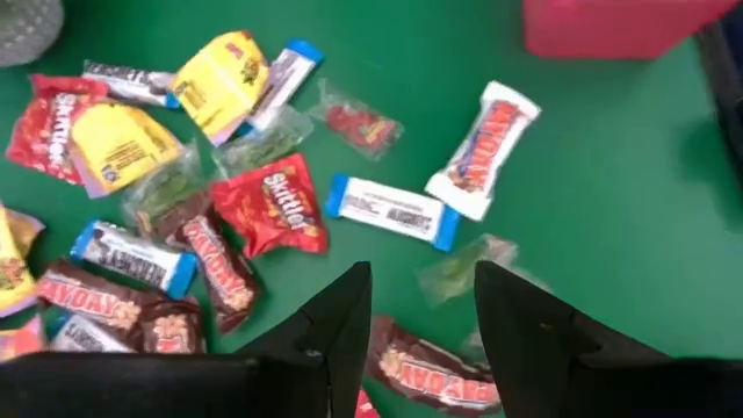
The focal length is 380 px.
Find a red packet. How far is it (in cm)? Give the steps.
Pixel: (264, 199)
Endpoints: (232, 226), (314, 201)
Span in pixels = √((314 - 232)² + (226 - 201)²) = 86 px
Real span ≈ 6.0 cm
Depth = focal length · real span / span in pixels = 380 · 6.0 / 86 = 26.5 cm
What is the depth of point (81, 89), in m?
0.292
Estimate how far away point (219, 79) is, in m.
0.295
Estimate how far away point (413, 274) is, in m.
0.265
